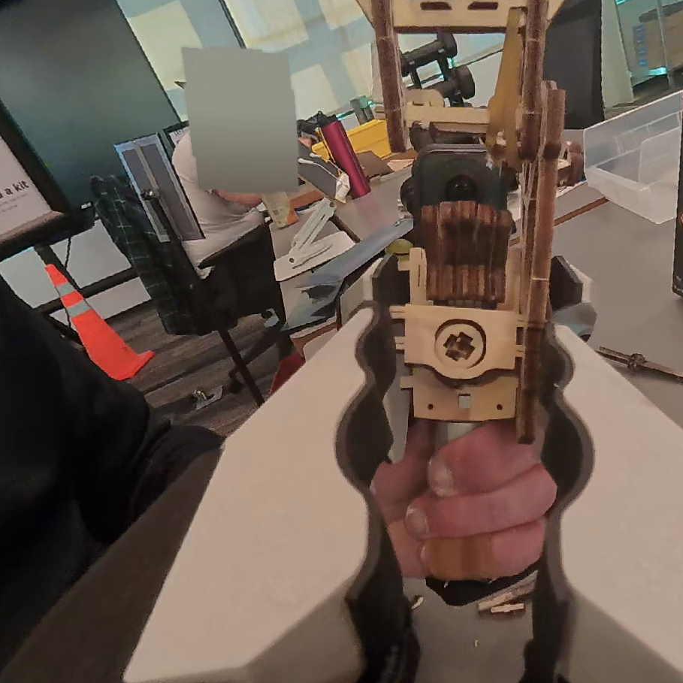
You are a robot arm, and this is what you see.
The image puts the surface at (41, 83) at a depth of 145.5 inches.
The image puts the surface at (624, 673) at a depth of 2.3 inches.
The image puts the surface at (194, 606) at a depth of 2.8 inches.
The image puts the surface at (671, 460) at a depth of 3.2 inches.
